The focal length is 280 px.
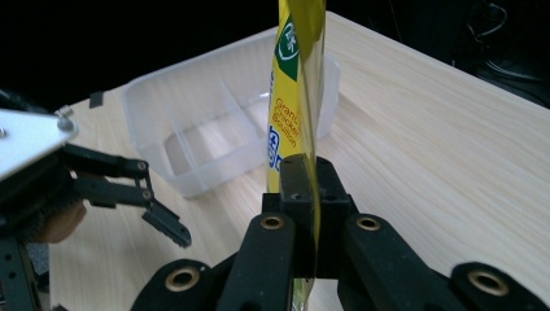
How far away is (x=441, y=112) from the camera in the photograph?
0.383m

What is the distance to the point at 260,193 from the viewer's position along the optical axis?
325 millimetres

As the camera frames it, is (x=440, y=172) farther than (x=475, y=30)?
No

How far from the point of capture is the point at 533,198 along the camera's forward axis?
0.285m

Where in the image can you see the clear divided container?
[208, 130]

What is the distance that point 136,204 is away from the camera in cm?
20.3

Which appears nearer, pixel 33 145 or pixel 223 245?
pixel 33 145

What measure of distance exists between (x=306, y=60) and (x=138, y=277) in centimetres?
28.6

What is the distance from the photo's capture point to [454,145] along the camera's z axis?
341 millimetres

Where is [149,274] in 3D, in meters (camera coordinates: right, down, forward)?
(-0.123, 0.117, 0.276)

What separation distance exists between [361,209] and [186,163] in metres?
0.225

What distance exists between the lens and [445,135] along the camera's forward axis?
13.95 inches

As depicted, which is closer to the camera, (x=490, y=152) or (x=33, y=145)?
(x=33, y=145)

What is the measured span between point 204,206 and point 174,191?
0.048m

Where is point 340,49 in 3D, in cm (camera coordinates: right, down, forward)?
(12.2, -19.6, 52.1)

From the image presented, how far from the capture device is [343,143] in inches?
14.33

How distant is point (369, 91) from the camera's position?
16.95 inches

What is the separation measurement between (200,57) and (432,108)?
12.73 inches
